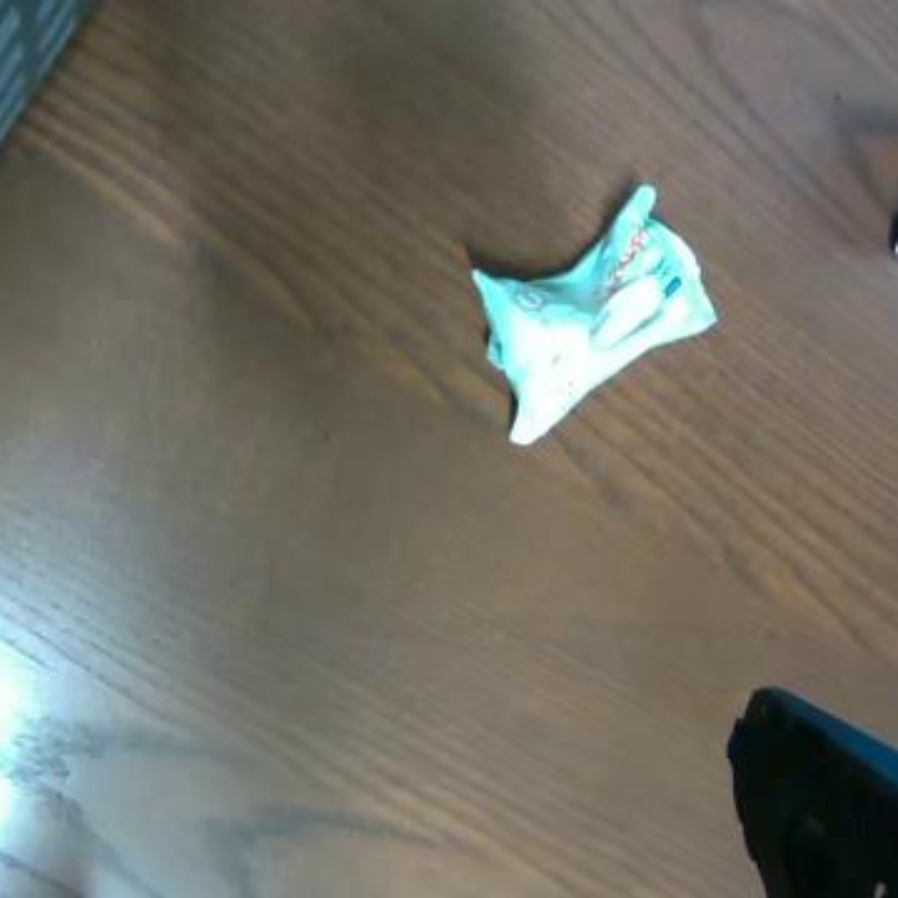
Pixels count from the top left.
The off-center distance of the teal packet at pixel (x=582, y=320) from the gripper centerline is 11.1cm right.
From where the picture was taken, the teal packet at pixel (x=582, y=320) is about 36.1cm away.
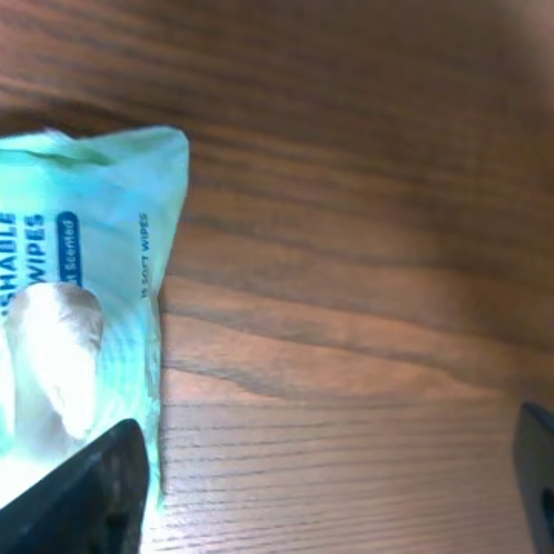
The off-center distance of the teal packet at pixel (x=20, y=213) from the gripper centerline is 6.9cm left.
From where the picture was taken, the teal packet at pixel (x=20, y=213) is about 11.5cm away.
